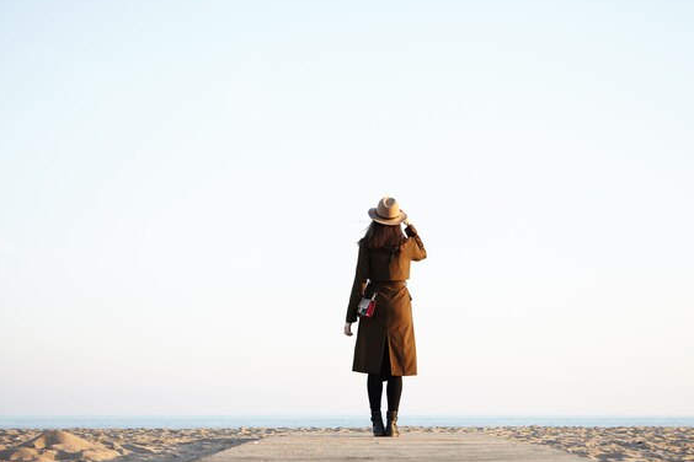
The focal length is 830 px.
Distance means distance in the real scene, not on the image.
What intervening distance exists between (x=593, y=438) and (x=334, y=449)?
576cm

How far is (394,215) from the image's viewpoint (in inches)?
289

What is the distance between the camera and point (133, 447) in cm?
792

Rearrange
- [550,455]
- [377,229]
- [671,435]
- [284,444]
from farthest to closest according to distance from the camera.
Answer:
1. [671,435]
2. [377,229]
3. [284,444]
4. [550,455]

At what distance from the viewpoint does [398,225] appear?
24.5 ft

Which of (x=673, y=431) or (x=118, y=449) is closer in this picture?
(x=118, y=449)

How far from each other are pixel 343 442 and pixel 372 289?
183cm

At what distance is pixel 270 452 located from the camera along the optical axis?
5140mm

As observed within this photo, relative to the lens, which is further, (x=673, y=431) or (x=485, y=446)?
(x=673, y=431)

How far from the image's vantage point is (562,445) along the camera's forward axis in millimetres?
8695

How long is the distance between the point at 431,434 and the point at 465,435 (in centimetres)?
54

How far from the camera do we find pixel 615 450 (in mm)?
8056

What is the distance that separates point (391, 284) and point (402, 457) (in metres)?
2.83

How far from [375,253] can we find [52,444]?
331 centimetres

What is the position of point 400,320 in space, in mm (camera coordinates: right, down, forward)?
(486, 809, 7506)

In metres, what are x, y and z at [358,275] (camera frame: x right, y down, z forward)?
(0.11, 0.41, 7.51)

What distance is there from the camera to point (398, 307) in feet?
24.6

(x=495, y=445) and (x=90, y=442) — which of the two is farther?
(x=90, y=442)

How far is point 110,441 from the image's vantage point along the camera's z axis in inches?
329

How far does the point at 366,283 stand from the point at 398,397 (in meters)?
1.07

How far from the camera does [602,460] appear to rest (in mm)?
6939

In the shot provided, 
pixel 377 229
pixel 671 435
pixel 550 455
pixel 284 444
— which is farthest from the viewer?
pixel 671 435

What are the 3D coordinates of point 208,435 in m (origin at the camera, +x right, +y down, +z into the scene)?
(-1.81, 2.68, 10.86)
